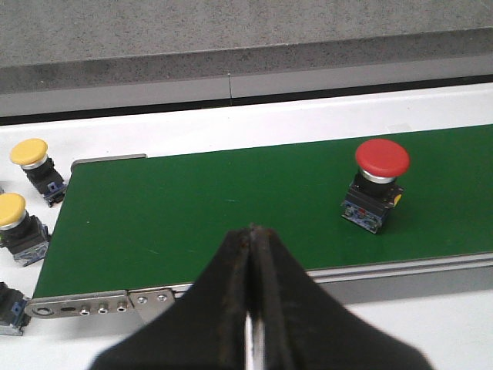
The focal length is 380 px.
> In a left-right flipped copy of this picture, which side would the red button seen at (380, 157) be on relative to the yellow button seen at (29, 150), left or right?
left
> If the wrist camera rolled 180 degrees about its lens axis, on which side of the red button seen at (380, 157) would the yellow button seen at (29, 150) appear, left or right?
right
